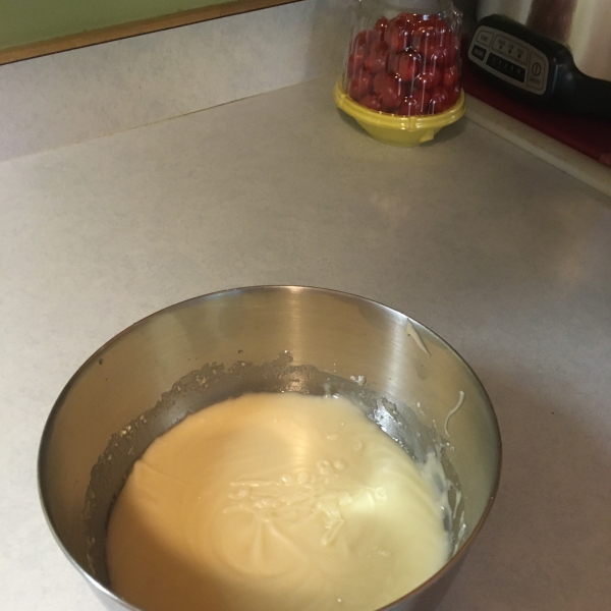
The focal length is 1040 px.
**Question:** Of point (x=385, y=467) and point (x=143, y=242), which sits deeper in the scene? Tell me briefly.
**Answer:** Point (x=143, y=242), I'd say.

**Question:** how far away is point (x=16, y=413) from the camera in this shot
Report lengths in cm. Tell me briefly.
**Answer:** Roughly 66.5 cm from the viewpoint.

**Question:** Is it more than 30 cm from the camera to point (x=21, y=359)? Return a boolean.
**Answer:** True

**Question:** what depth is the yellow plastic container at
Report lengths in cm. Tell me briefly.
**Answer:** Close to 87.7 cm.

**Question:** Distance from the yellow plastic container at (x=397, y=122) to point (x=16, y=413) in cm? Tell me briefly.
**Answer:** approx 40.4 cm

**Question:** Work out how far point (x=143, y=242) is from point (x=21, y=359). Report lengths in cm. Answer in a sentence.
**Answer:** That's roughly 14.3 cm.

